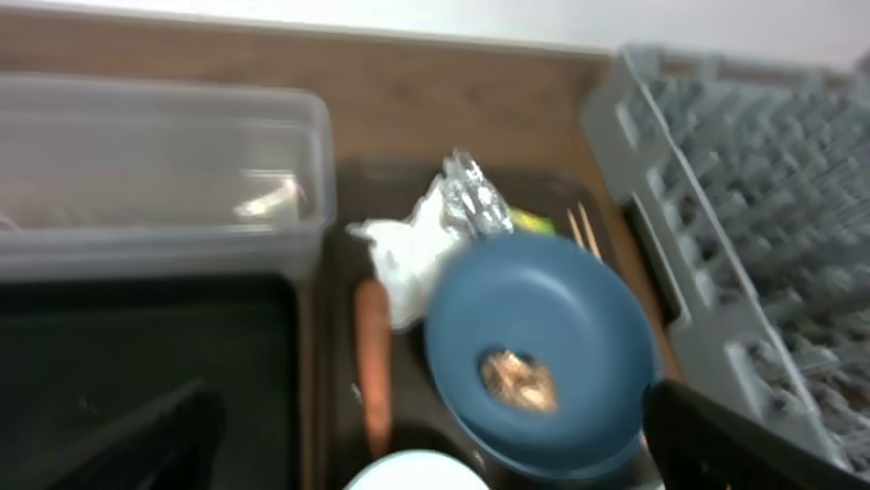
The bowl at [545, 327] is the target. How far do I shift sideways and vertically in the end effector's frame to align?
Right 10.0 cm, down 17.8 cm.
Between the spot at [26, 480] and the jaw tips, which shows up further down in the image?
The spot at [26, 480].
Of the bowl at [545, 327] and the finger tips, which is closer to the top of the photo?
The bowl at [545, 327].
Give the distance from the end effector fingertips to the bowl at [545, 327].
33.5 cm.
